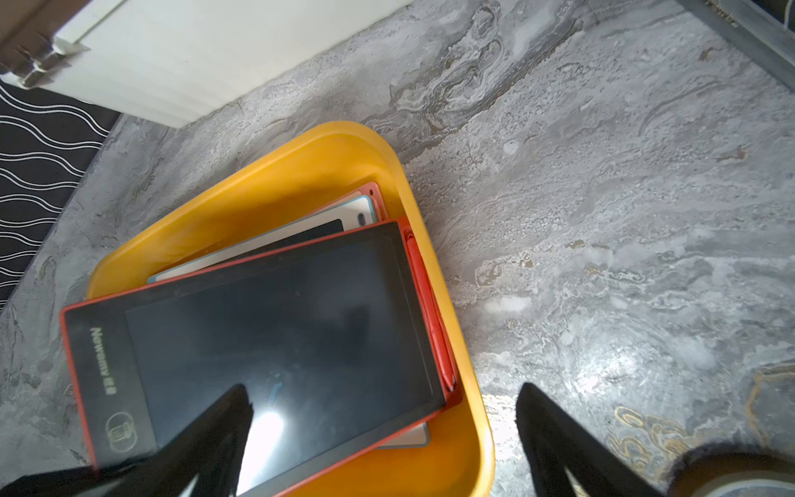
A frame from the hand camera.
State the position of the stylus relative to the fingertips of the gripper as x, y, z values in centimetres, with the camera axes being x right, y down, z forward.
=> (3.8, 2.0, 9.6)
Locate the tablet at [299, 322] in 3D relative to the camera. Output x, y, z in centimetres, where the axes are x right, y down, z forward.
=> (-5.9, 4.8, 18.7)
